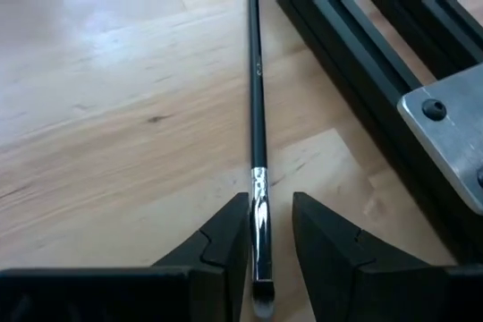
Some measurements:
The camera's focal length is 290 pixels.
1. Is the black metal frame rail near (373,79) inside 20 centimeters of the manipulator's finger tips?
yes
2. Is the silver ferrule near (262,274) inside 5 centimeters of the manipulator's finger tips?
yes
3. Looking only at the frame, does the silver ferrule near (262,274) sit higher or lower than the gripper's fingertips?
lower
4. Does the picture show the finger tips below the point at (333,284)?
no
